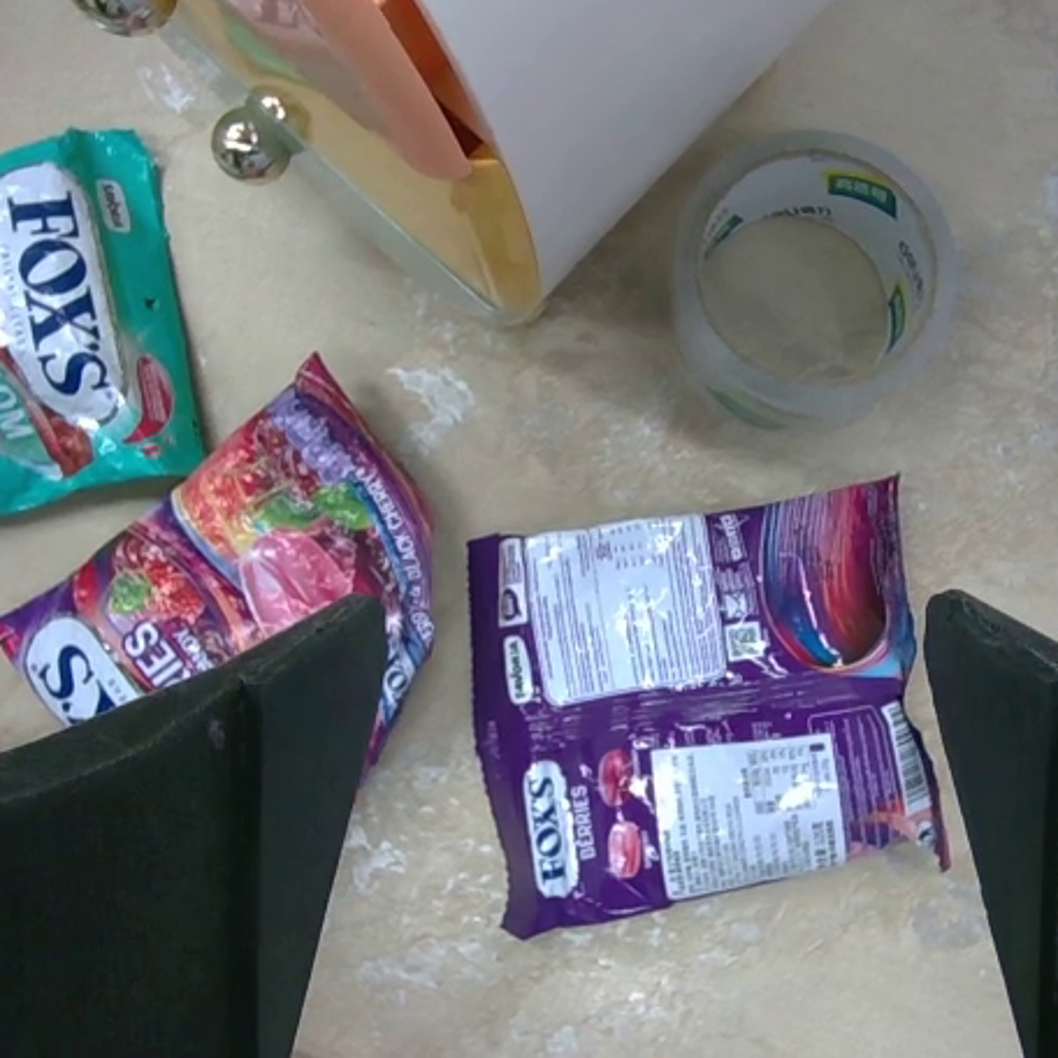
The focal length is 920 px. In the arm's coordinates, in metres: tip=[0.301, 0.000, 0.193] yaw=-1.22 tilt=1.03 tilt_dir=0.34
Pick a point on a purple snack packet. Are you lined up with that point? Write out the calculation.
Purple snack packet: at (694, 732)
Going straight down, the gripper lands at: (646, 623)
Error right in the picture ≈ 0.016 m
Error up in the picture ≈ -0.036 m
Picture right, in the arm's axes = (cos(yaw), sin(yaw)) = (cos(-1.22), sin(-1.22)) = (0.344, -0.939)
Picture up, in the arm's axes = (-sin(yaw), cos(yaw)) = (0.939, 0.344)
Move = error right * picture right + error up * picture up = 0.016 * (0.344, -0.939) + (-0.036) * (0.939, 0.344) = (-0.028, -0.027) m
Target = tip + move = (0.301, 0.000) + (-0.028, -0.027) = (0.273, -0.027) m
Distance to move = sqrt((-0.028)^2 + (-0.027)^2) = 0.039 m
Lined up (within 0.02 m)? 0.039 >= 0.02, so no
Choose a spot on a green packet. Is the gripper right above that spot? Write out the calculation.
Green packet: at (45, 344)
Going straight down, the gripper lands at: (646, 623)
Error right in the picture ≈ -0.198 m
Error up in the picture ≈ 0.090 m
Picture right, in the arm's axes = (cos(yaw), sin(yaw)) = (cos(-1.22), sin(-1.22)) = (0.344, -0.939)
Picture up, in the arm's axes = (-sin(yaw), cos(yaw)) = (0.939, 0.344)
Move = error right * picture right + error up * picture up = -0.198 * (0.344, -0.939) + 0.090 * (0.939, 0.344) = (0.016, 0.217) m
Target = tip + move = (0.301, 0.000) + (0.016, 0.217) = (0.317, 0.217) m
Distance to move = sqrt(0.016^2 + 0.217^2) = 0.218 m
Lined up (within 0.02 m)? 0.218 >= 0.02, so no
